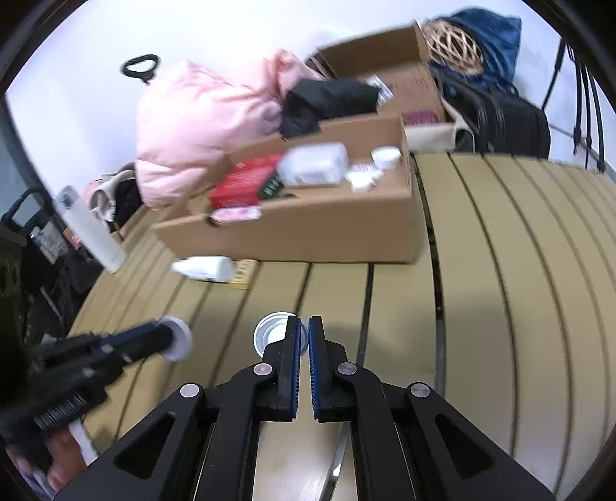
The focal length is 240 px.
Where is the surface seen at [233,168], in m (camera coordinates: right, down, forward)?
(-0.130, -0.169, 0.398)

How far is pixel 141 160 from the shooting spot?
16.74 inches

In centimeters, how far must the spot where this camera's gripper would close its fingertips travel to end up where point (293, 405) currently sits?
6.7

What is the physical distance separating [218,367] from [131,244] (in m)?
0.468

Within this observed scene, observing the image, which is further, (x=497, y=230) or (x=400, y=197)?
(x=497, y=230)

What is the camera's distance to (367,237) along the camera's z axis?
0.178m

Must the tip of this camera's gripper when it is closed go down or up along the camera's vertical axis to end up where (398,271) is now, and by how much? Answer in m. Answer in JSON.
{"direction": "up", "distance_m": 0.027}

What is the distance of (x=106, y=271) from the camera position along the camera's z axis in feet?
1.418

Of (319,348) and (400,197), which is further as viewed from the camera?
(400,197)

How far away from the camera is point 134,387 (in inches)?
7.34

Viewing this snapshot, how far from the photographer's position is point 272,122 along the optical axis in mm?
389

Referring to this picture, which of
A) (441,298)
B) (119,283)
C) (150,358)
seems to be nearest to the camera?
(441,298)

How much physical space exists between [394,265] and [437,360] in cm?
8.9

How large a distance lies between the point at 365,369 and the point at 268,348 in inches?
1.54

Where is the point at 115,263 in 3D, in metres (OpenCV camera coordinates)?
(-0.405, 0.006, 0.391)

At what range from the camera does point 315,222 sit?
0.595 feet

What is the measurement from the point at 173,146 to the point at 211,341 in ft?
1.249

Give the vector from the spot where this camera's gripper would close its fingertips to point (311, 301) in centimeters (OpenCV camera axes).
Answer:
(0.5, -0.2, 6.6)

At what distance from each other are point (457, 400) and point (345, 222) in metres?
0.149

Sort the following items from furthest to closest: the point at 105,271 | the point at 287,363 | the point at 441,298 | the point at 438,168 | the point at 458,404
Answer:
1. the point at 105,271
2. the point at 438,168
3. the point at 441,298
4. the point at 458,404
5. the point at 287,363

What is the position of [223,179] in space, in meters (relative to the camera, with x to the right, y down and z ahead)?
(-0.132, -0.132, 0.356)

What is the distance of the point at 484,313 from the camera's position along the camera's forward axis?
13.2cm

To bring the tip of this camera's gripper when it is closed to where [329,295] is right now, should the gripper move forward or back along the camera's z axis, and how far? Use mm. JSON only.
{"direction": "forward", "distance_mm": 64}

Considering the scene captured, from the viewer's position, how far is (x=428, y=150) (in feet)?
1.042

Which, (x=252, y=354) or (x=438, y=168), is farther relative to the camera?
(x=438, y=168)

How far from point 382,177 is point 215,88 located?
42.2 centimetres

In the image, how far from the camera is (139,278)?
333 millimetres
